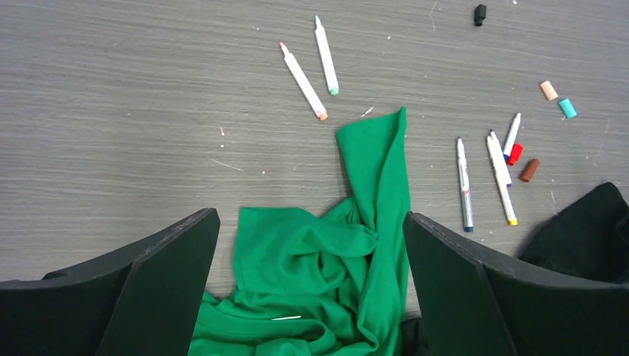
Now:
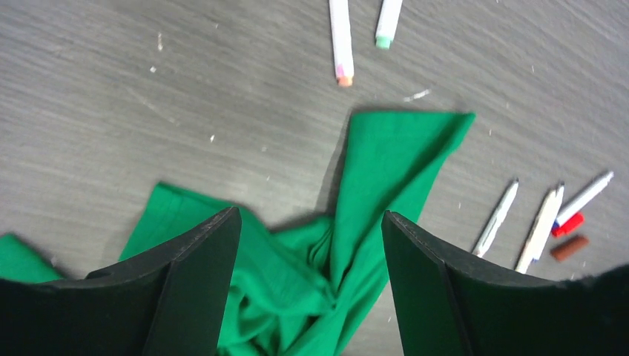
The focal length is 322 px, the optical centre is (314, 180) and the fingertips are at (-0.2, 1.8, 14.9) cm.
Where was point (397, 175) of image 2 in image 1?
[378, 156]
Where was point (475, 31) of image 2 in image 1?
[381, 70]
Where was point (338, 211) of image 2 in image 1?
[353, 187]
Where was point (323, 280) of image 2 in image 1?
[362, 225]
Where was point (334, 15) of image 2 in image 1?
[303, 89]
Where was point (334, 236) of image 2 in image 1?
[358, 201]
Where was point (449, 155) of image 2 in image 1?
[403, 136]
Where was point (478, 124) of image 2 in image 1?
[412, 114]
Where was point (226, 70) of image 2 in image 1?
[259, 134]
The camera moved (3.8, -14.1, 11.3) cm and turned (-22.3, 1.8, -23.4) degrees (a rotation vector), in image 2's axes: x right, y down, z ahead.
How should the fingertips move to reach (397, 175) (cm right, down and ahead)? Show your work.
Match in image 1: (378, 156)
Lens distortion: small
Corrected for the turn = (378, 156) rotated by (22.3, -1.8, 23.4) degrees = (405, 53)
Shift in y = 53 - 175 = -122 px
Pixels from centre = 53 - 180 = -127 px
Depth = (focal length * move down - pixels from centre * move ahead) / shift = (322 * (-14.1) - (-127) * 11.3) / (-122) = (-4540.2 - (-1435.1)) / (-122) = -3105.1 / (-122) = 25.5 cm
Right of the camera = (x - centre x) * depth / focal length = (397 - 314) * 25.5 / 322 = 6.6 cm
Down from the camera = (y - centre y) * depth / focal length = (175 - 180) * 25.5 / 322 = -0.4 cm
Offset = (right, down, depth) - fingertips = (6.6, -0.4, 25.5) - (-0.2, 1.8, 14.9) = (6.8, -2.2, 10.6) cm
Is that point where the fingertips would close? no
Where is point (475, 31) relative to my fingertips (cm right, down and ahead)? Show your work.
Match in image 1: (381, 70)
Lens distortion: small
Corrected for the turn = (381, 70) rotated by (22.3, -1.8, 23.4) degrees = (460, -48)
Shift in y = -48 - 31 = -79 px
Pixels from centre = -48 - 180 = -228 px
Depth = (focal length * move down - pixels from centre * move ahead) / shift = (322 * (-14.1) - (-228) * 11.3) / (-79) = (-4540.2 - (-2576.4)) / (-79) = -1963.8 / (-79) = 24.9 cm
Right of the camera: about 12.7 cm
Down from the camera: about -11.6 cm
Offset = (right, down, depth) - fingertips = (12.7, -11.6, 24.9) - (-0.2, 1.8, 14.9) = (12.9, -13.4, 10.0) cm
Is that point where the fingertips would close? no
